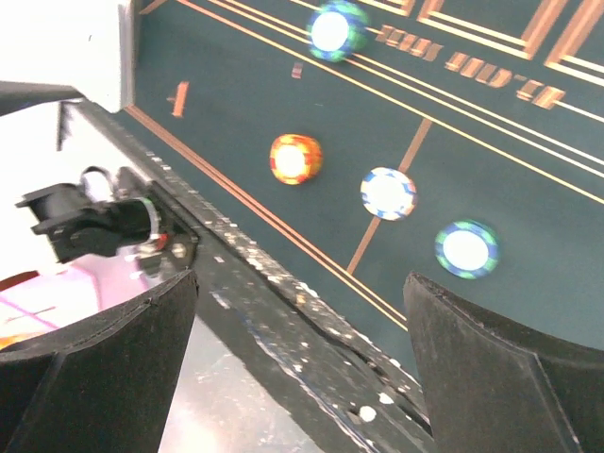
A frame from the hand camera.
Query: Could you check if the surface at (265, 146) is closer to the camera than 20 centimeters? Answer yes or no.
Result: no
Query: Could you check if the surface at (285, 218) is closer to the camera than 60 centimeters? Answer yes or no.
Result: yes
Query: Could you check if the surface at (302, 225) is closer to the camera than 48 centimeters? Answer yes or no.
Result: yes
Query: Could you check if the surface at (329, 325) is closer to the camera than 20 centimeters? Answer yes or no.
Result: no
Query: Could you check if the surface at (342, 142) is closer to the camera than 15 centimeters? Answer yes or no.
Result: no
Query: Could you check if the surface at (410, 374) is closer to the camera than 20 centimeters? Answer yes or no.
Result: no
